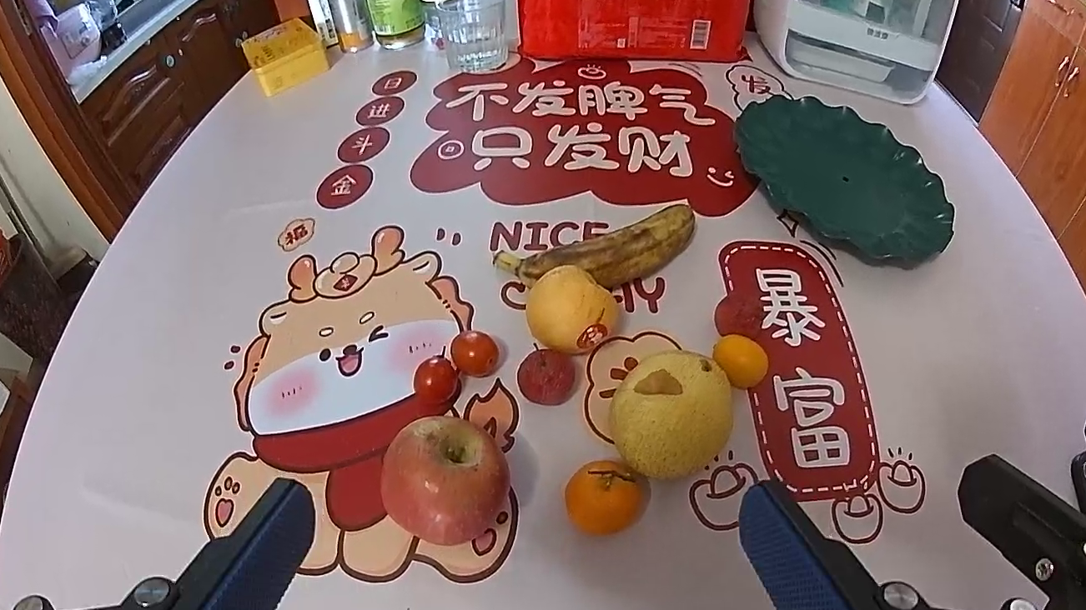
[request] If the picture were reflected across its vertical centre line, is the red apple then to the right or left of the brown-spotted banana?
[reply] right
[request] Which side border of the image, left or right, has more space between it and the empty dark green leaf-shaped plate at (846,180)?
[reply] left
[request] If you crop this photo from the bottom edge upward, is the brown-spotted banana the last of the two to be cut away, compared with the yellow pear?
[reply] yes
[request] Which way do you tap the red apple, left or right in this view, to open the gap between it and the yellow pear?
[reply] left
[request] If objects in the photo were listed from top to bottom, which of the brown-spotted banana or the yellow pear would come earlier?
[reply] the brown-spotted banana
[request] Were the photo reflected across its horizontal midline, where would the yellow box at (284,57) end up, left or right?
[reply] left
